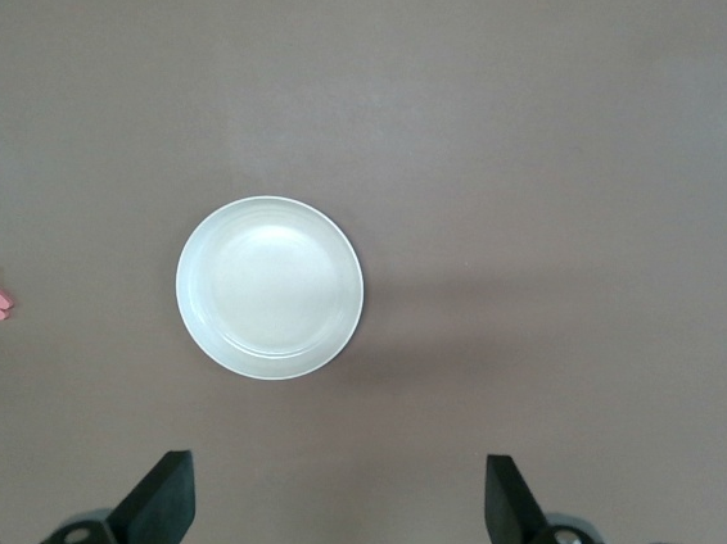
Can you tell how far the beige plate is from the camera? Answer in centimetres. Tell me briefly. If something is missing from the image, reply "NOT_FOUND". Estimated at 54.8 cm.
